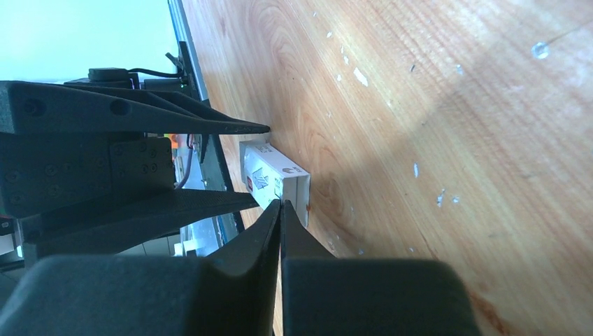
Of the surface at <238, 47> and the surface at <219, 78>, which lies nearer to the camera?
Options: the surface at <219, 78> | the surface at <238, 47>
the surface at <238, 47>
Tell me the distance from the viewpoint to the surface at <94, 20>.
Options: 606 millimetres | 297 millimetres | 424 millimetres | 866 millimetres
606 millimetres
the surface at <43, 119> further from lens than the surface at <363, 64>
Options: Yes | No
Yes
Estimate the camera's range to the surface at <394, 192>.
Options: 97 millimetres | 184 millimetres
97 millimetres
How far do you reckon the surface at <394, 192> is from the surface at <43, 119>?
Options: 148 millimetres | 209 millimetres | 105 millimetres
148 millimetres
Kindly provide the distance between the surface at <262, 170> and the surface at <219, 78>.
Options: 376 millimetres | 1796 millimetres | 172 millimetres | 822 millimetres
172 millimetres
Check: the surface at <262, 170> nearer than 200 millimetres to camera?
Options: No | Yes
Yes
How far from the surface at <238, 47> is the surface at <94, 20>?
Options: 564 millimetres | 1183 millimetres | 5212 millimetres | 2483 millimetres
564 millimetres
